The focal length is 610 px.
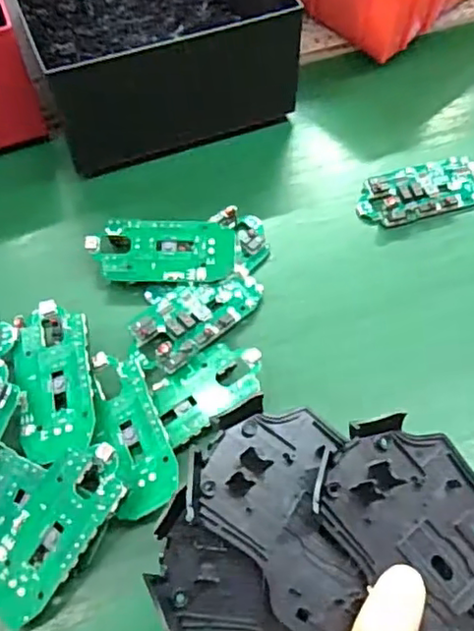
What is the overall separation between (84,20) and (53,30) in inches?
1.20

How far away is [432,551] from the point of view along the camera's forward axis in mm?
245

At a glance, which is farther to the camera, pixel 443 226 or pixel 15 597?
pixel 443 226

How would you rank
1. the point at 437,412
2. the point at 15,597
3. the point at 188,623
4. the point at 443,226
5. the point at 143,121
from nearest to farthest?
the point at 188,623 → the point at 15,597 → the point at 437,412 → the point at 443,226 → the point at 143,121

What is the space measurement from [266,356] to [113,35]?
337 mm

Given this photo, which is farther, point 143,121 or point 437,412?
point 143,121

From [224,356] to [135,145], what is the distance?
8.49 inches

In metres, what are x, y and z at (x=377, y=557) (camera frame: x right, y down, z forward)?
(0.056, 0.096, 0.240)

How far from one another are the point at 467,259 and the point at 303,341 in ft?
0.421

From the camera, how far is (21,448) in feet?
1.128

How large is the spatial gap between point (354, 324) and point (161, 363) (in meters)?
0.129

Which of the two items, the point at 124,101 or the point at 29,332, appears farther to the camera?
the point at 124,101

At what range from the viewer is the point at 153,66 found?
0.493 m

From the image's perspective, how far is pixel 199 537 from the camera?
0.822 feet

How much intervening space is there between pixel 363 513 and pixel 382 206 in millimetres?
255

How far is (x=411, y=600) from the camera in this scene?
22.5 centimetres

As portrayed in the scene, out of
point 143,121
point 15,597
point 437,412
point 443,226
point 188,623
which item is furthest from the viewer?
point 143,121

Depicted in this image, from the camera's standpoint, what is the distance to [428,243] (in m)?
0.438

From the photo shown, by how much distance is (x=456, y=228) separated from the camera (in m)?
0.444

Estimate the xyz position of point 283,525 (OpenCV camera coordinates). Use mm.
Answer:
(19, 85, 246)

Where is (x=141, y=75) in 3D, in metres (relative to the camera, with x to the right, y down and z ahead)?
(-0.075, -0.188, 0.487)

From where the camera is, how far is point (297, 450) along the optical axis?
0.852 ft

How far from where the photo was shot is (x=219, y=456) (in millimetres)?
250
